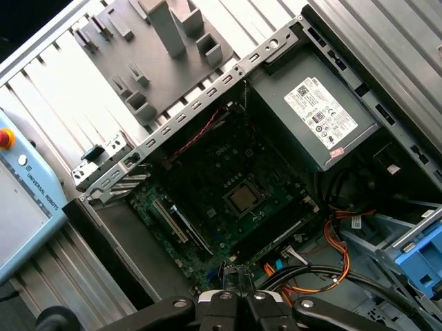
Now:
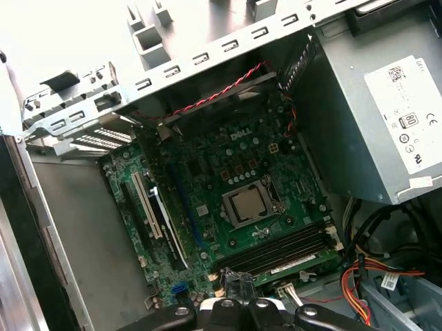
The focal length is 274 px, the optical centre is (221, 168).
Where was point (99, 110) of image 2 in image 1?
[128, 167]
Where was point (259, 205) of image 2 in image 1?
[251, 196]
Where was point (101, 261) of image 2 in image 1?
[151, 267]
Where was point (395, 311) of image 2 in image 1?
[358, 239]
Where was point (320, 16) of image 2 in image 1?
[245, 71]
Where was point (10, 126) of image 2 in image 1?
[54, 193]
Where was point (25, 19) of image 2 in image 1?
[40, 111]
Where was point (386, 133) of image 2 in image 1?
[307, 128]
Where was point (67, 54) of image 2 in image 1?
[78, 127]
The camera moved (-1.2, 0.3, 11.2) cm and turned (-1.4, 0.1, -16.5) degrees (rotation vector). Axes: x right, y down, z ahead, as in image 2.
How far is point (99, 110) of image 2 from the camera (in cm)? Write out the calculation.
In image 1: (128, 167)
Lens distortion: small
Corrected for the turn = (128, 167) rotated by (1.4, -0.1, 16.5) degrees = (132, 134)
Shift in x = 132 - 99 = 33 px
Pixels from centre = 132 - 221 = -89 px
Depth = (focal length * move right - pixels from centre * move ahead) / shift = (274 * (-1.2) - (-89) * 11.2) / 33 = (-328.8 - (-996.8)) / 33 = 668 / 33 = 20.2 cm
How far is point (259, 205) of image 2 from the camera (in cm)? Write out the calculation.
In image 1: (251, 196)
Lens distortion: small
Corrected for the turn = (251, 196) rotated by (1.4, -0.1, 16.5) degrees = (242, 197)
Shift in x = 242 - 259 = -17 px
Pixels from centre = 242 - 221 = 21 px
Depth = (focal length * move right - pixels from centre * move ahead) / shift = (274 * (-1.2) - 21 * 11.2) / (-17) = (-328.8 - 235.2) / (-17) = -564 / (-17) = 33.2 cm
